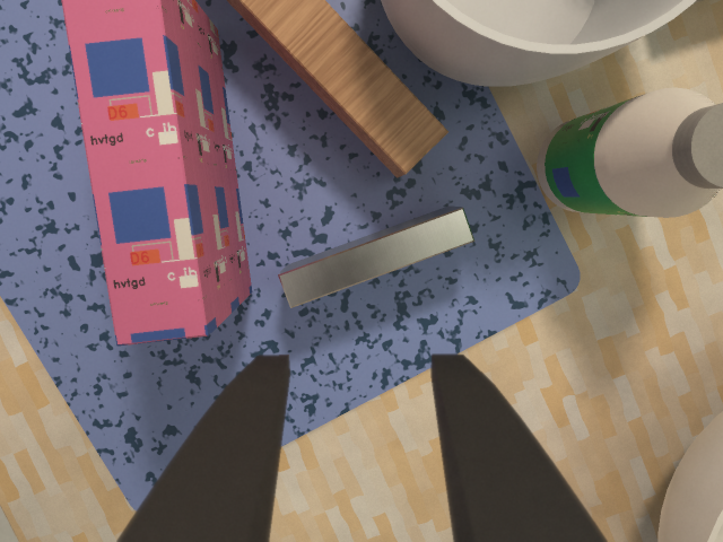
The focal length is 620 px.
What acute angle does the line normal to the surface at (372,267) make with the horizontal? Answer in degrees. 90°.
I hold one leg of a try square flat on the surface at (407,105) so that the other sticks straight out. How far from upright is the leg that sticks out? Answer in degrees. 0°.
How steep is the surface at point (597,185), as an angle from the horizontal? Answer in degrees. 90°.
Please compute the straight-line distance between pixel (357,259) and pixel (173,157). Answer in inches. 4.3 inches.
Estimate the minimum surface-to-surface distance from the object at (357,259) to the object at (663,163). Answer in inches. 2.1 inches.
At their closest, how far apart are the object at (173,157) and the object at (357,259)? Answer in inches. 0.8 inches.
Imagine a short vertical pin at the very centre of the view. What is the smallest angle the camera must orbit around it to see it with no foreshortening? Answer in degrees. 83°.
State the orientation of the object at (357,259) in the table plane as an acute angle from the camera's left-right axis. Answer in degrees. 20°.
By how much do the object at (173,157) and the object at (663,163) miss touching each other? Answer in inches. 6.7 inches.
